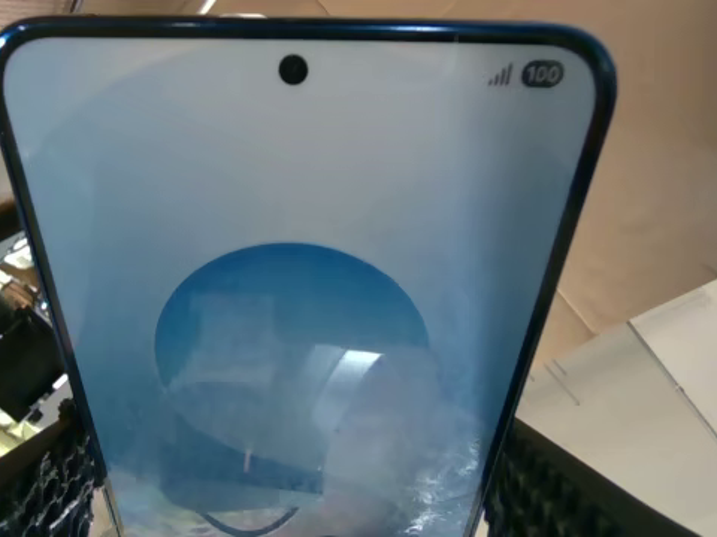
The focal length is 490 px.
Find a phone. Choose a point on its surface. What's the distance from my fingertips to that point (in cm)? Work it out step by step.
Where the fingertips would meet: pixel (290, 440), depth: about 9.5 cm
Phone: pixel (299, 181), depth: about 6.0 cm
Forward = object depth - fingertip depth = 6.0 - 9.5 = -3.5 cm
Right of the fingertips: about 0.2 cm
Down from the fingertips: about -4.5 cm
Distance = sqrt(forward^2 + right^2 + down^2) = sqrt((-3.5)^2 + 0.2^2 + (-4.5)^2) = 5.7 cm
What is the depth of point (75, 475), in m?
0.085
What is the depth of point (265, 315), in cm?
7.1
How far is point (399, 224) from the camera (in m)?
0.061
